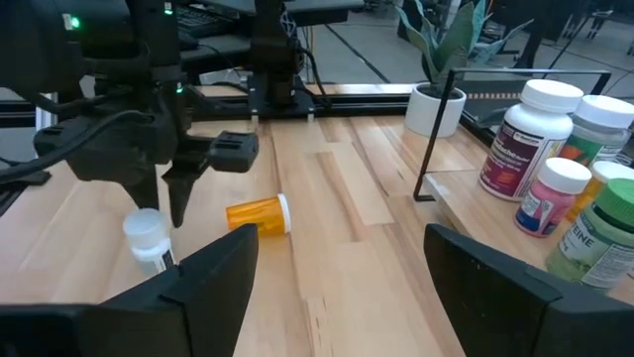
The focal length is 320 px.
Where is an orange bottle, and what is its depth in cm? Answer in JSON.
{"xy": [260, 216], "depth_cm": 35.9}
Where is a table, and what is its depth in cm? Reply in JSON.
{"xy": [99, 263], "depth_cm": 33.1}
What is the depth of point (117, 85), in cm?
23.6
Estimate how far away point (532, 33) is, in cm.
356.1
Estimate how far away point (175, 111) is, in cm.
26.6
